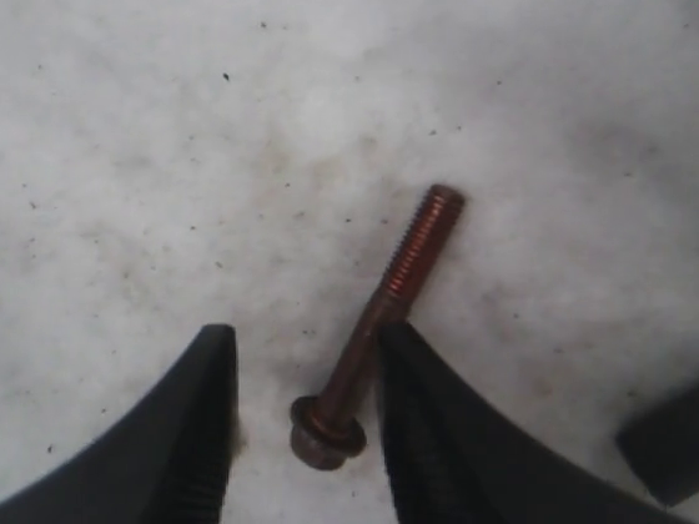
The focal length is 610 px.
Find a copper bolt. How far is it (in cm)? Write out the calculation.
Position in the image: (393, 295)
Edges: (311, 465), (423, 197)
Apparent size = √((423 − 311)² + (465 − 197)²) = 290 px
Real size ≈ 7.1 cm
Depth = focal length × real size / apparent size = 610 × 7.1 / 290 = 14.9 cm
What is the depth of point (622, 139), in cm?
13.6
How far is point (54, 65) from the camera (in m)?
0.151
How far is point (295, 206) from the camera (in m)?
0.150
